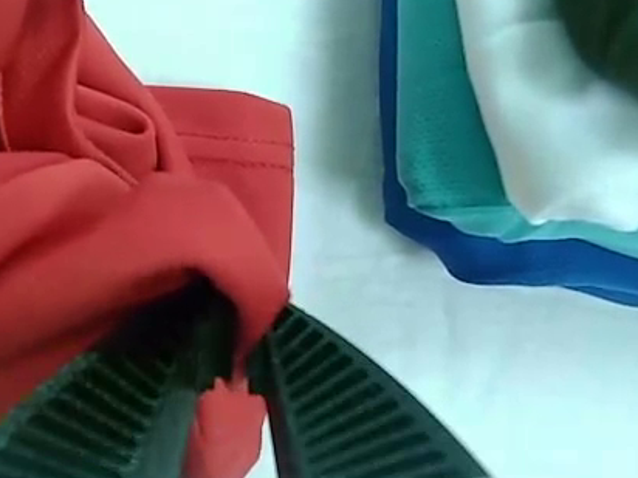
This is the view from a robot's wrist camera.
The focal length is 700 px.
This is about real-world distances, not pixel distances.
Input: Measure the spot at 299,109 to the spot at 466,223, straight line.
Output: My estimate is 6.0 centimetres.
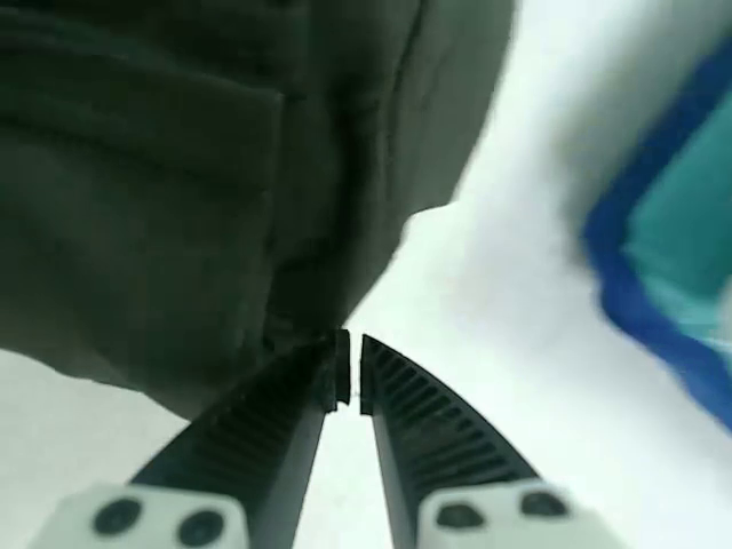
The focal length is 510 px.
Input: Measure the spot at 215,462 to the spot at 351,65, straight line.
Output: My estimate is 8.5 centimetres.
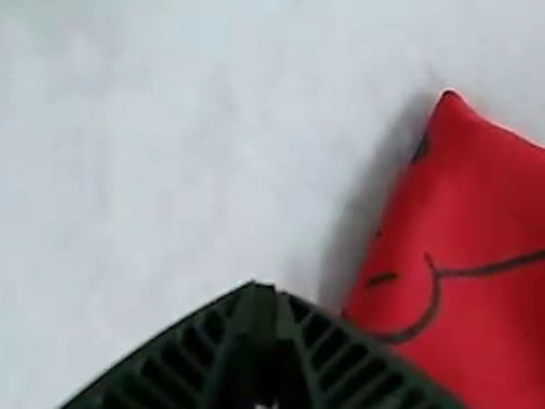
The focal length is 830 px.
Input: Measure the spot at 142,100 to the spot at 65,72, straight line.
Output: My estimate is 1.8 centimetres.
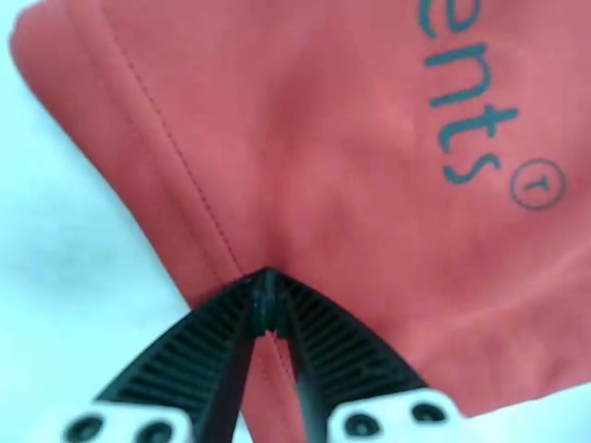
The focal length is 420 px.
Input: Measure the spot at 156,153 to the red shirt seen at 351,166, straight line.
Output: My estimate is 5.3 centimetres.
